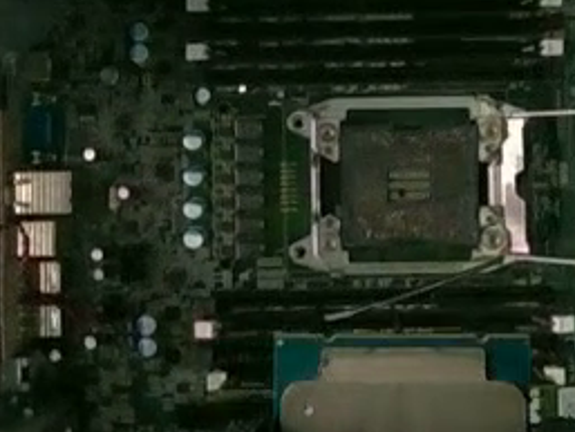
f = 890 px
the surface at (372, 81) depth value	38 cm
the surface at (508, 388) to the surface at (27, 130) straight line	27 cm
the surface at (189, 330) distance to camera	39 cm
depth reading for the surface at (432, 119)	38 cm
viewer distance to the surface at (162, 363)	39 cm
